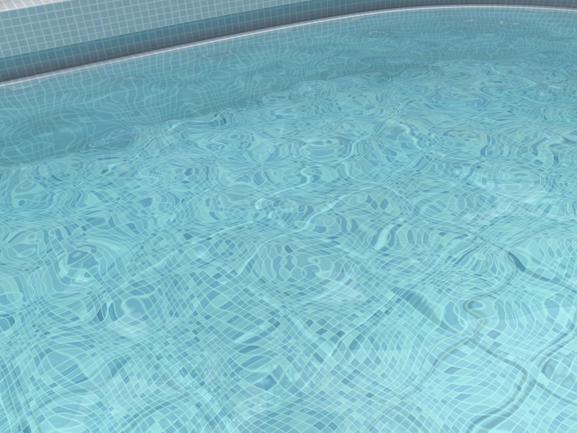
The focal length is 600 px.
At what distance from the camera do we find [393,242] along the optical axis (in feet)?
5.44

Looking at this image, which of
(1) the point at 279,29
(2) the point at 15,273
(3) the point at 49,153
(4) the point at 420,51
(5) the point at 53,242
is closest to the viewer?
(2) the point at 15,273

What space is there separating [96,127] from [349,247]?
1.30 meters

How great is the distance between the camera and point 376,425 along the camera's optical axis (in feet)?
3.81

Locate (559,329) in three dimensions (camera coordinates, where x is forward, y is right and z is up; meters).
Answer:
(1.34, 0.62, -0.26)

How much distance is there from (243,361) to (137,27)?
226cm

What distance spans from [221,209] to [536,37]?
6.88 feet

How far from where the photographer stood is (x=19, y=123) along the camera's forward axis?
2.52 meters

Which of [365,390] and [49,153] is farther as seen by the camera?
[49,153]

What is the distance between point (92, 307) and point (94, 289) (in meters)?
0.07

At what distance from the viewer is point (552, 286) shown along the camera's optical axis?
1.46 m

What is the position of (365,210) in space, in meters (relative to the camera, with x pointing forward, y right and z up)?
(1.80, 0.23, 0.02)

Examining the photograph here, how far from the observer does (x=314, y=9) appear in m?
3.55

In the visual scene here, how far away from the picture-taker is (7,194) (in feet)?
6.65

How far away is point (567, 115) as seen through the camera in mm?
2265

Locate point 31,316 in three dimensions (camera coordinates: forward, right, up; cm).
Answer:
(150, -64, -25)

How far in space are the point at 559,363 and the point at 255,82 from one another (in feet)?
6.23

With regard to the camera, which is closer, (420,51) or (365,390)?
(365,390)

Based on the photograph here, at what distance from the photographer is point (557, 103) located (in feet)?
7.77

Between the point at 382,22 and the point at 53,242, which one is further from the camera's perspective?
the point at 382,22

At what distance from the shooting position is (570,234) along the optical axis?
164 cm

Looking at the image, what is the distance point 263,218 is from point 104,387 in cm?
70

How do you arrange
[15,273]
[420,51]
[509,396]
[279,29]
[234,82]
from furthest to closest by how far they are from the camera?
1. [279,29]
2. [420,51]
3. [234,82]
4. [15,273]
5. [509,396]
